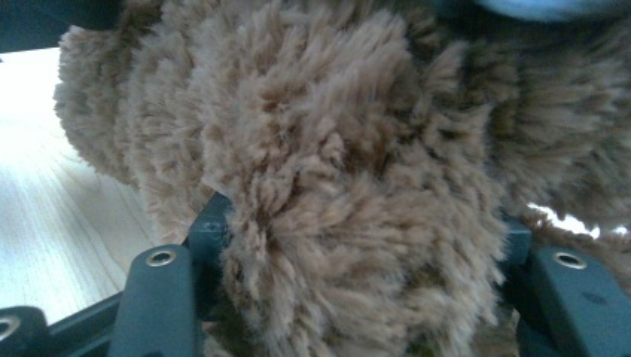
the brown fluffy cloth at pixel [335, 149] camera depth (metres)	0.070
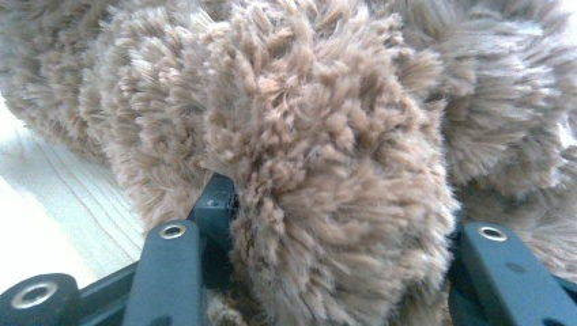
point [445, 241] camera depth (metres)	0.068
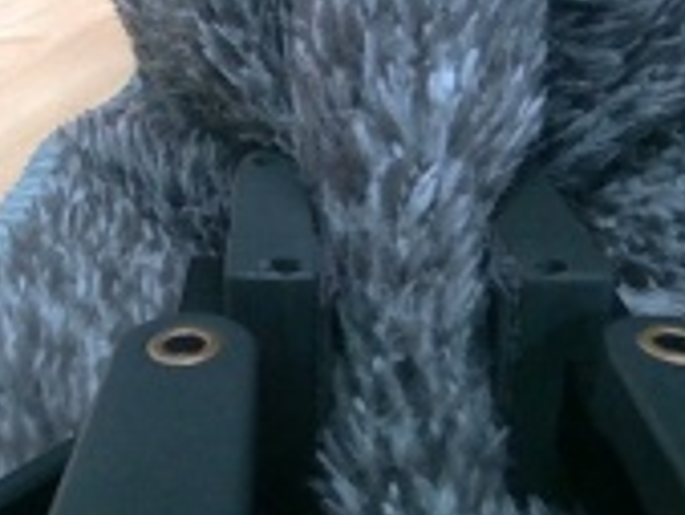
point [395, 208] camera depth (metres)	0.087
